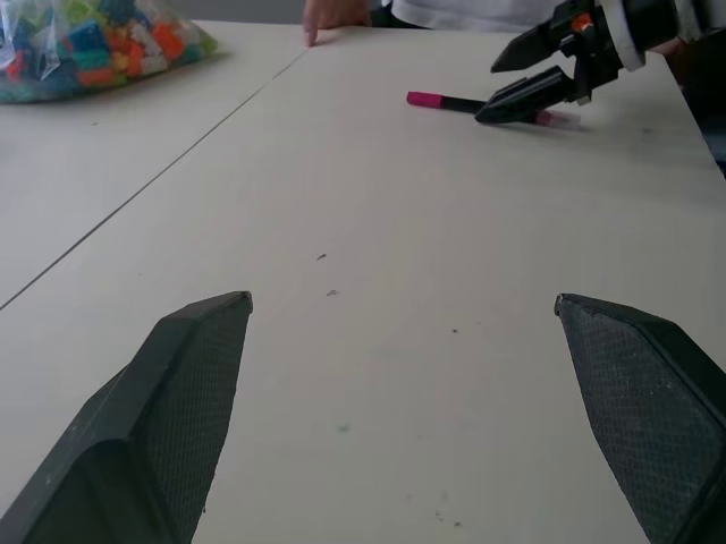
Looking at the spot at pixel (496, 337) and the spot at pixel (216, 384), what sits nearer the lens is the spot at pixel (216, 384).
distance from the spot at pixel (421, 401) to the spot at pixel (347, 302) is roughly 6.3 cm
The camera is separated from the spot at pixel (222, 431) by 8.4 cm.
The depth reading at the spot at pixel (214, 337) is 8.1 cm.
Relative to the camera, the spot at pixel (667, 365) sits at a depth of 6.8 cm.
